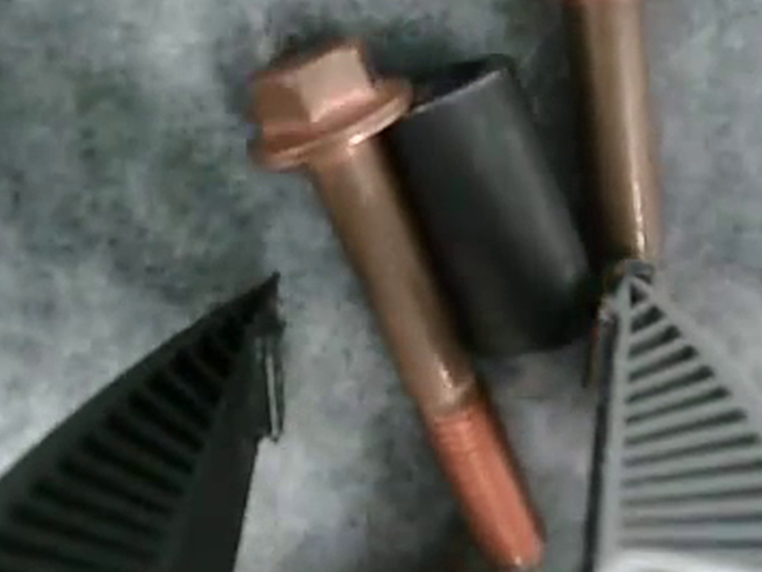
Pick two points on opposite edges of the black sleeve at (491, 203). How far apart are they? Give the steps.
Physical size ≈ 3.7 cm
Edges: (436, 69), (551, 346)
Size in the image = sqrt((551 - 436)^2 + (346 - 69)^2) = 300 px
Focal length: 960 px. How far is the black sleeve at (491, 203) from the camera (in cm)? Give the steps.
Distance from the camera = focal length * physical size / size in the image = 960 * 3.7 / 300 = 11.8 cm
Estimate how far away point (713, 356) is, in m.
0.105
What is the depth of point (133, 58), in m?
0.116
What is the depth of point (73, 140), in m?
0.116
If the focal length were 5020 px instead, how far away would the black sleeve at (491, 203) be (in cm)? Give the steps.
Distance from the camera = focal length * physical size / size in the image = 5020 * 3.7 / 300 = 61.9 cm
